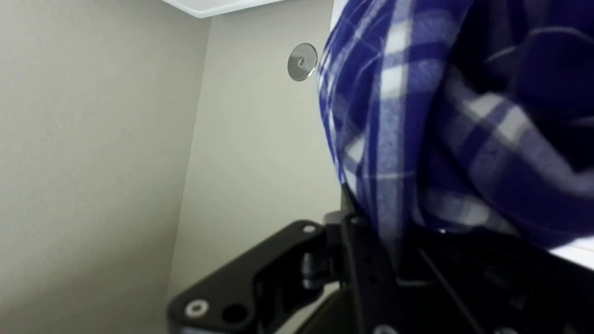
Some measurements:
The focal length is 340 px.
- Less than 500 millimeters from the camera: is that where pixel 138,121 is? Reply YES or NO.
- NO
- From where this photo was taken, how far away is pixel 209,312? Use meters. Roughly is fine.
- 0.08 meters, roughly.
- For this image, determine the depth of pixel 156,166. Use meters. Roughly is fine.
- Pixel 156,166 sits about 1.06 meters away.
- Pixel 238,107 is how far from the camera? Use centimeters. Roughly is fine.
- Maybe 106 centimeters.
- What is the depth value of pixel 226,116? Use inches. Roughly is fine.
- Approximately 43 inches.
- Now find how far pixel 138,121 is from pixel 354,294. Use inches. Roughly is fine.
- Around 41 inches, point to point.
